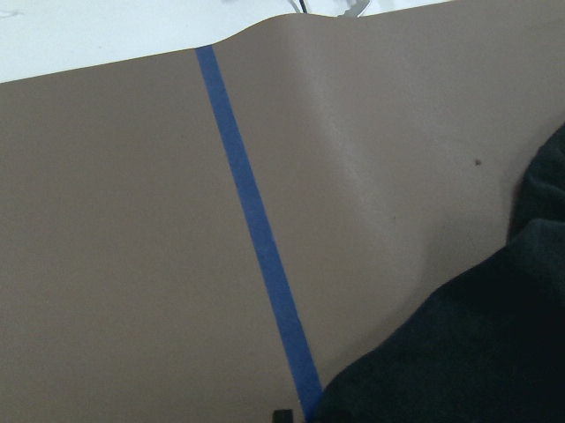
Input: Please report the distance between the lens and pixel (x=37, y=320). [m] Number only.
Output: 0.172
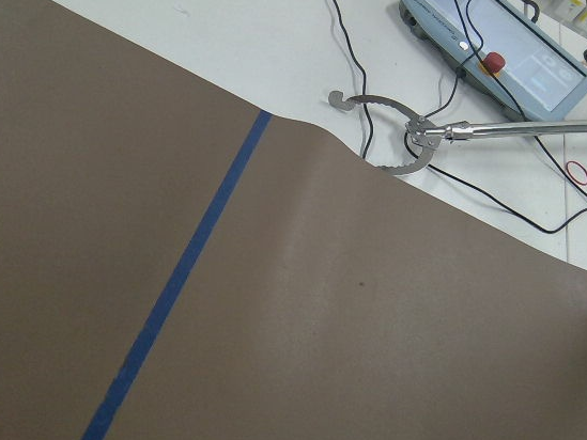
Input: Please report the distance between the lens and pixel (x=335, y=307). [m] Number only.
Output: 0.349
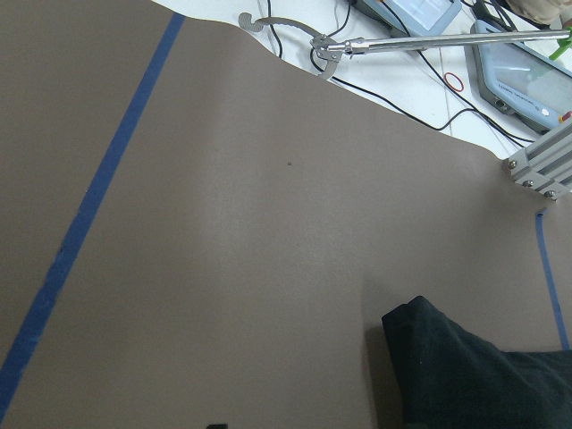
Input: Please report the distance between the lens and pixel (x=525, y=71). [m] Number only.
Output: 0.801
